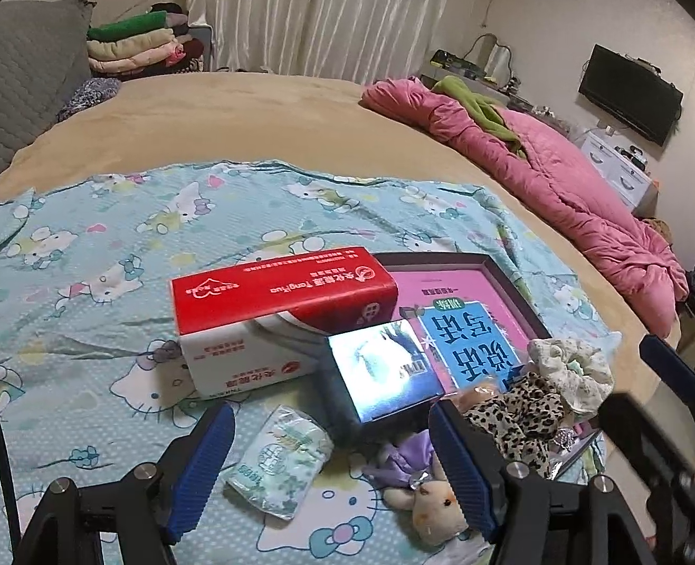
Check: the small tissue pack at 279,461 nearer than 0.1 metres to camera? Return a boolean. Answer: False
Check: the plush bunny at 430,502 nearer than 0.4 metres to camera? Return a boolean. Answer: True
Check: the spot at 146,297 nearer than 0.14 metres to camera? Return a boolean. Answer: False
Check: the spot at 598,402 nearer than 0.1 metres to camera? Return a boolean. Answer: False
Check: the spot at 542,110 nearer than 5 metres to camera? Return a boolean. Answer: True
